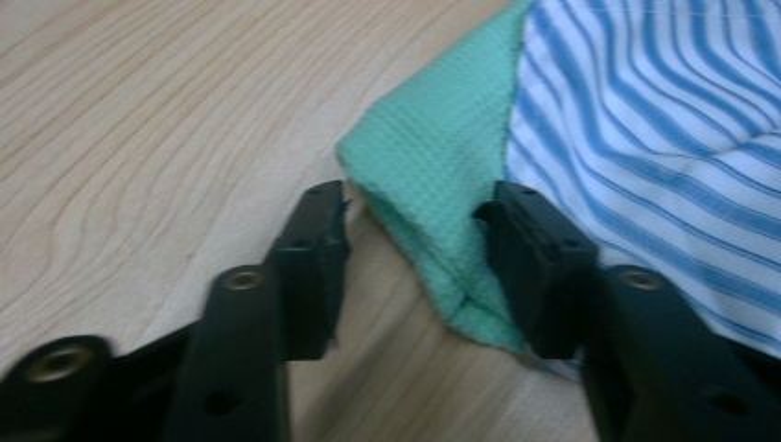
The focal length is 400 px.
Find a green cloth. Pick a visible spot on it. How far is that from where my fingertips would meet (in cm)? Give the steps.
Where the fingertips would meet: pixel (426, 228), depth ~ 11.2 cm
Green cloth: pixel (433, 174), depth ~ 10.0 cm
Ahead = object depth - fingertip depth = 10.0 - 11.2 = -1.2 cm
Right of the fingertips ~ 0.1 cm
Down from the fingertips ~ -1.4 cm
Straight-line distance = sqrt(ahead**2 + right**2 + down**2) = sqrt((-1.2)**2 + 0.1**2 + (-1.4)**2) = 1.8 cm
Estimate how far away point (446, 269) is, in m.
0.095
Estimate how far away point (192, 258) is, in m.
0.109
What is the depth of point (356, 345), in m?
0.104
